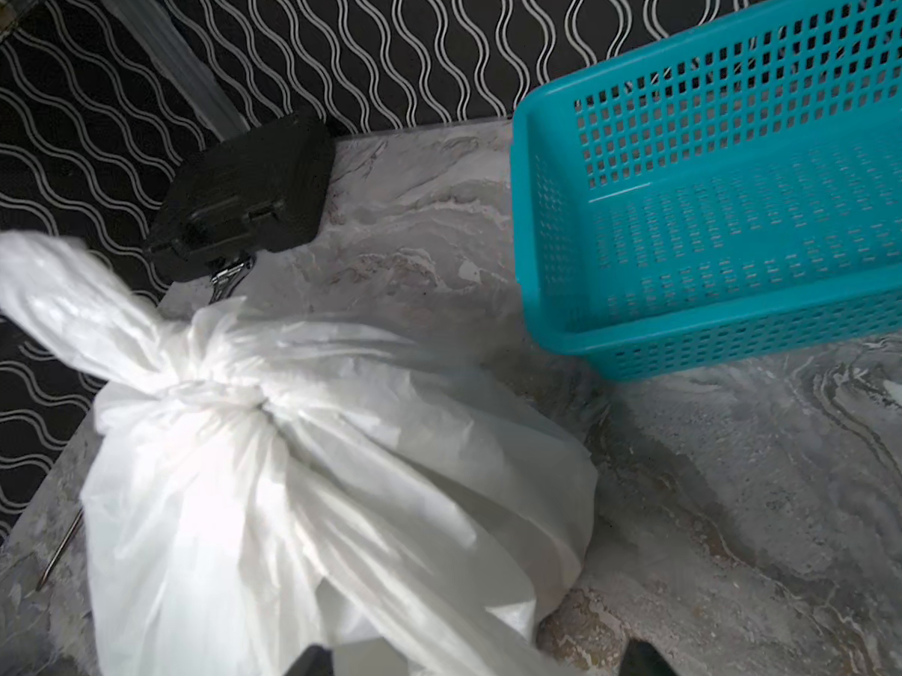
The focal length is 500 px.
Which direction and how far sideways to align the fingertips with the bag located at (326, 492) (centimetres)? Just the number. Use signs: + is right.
-4.9
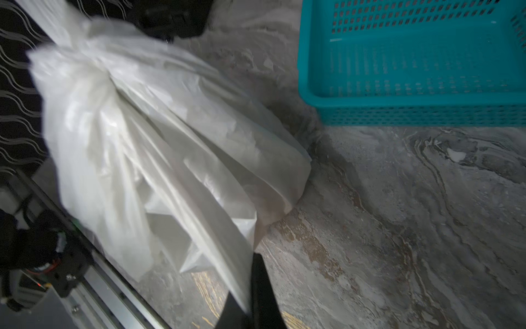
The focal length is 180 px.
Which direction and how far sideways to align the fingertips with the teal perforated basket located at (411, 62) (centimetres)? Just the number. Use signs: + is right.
28.2
